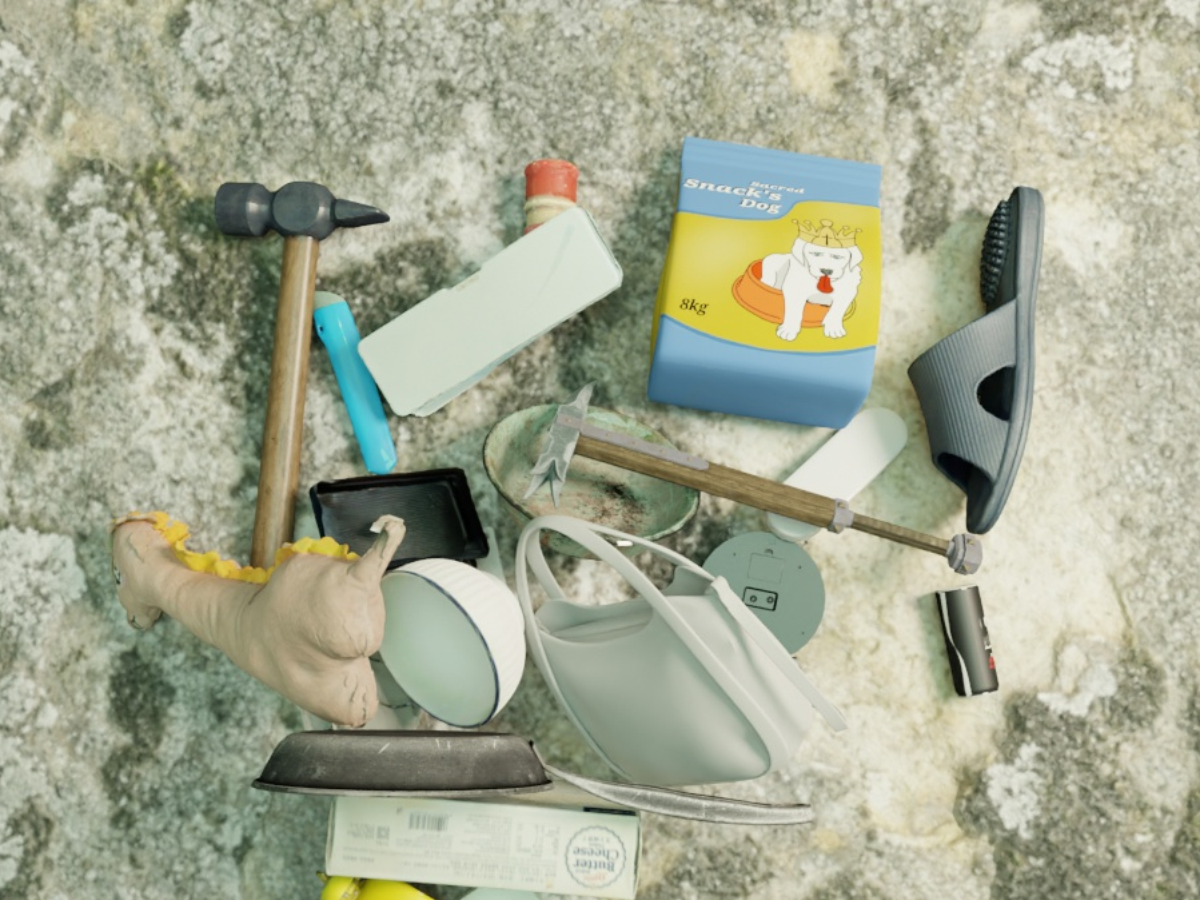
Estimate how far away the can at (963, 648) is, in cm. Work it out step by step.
Edges: (956, 589), (978, 695)
Real size across the view ~ 8.0 cm
Apparent size = sqrt((978 - 956)**2 + (695 - 589)**2) = 108 px
Focal length ~ 1220 px
Distance from the camera = focal length * real size / apparent size = 1220 * 8.0 / 108 = 90.4 cm
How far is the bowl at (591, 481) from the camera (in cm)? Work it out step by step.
Edges: (496, 492), (697, 492)
Real size across the view ~ 14.4 cm
Apparent size = 697 - 496 = 201 px
Distance from the camera = focal length * real size / apparent size = 1220 * 14.4 / 201 = 87.4 cm
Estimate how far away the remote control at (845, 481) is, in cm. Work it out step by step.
Edges: (894, 412), (776, 535)
Real size across the view ~ 12.6 cm
Apparent size = sqrt((894 - 776)**2 + (535 - 412)**2) = 170 px
Distance from the camera = focal length * real size / apparent size = 1220 * 12.6 / 170 = 90.4 cm
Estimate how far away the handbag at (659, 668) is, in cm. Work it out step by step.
Edges: (533, 520), (759, 777)
Real size across the view ~ 22.7 cm
Apparent size = sqrt((759 - 533)**2 + (777 - 520)**2) = 342 px
Distance from the camera = focal length * real size / apparent size = 1220 * 22.7 / 342 = 81.0 cm
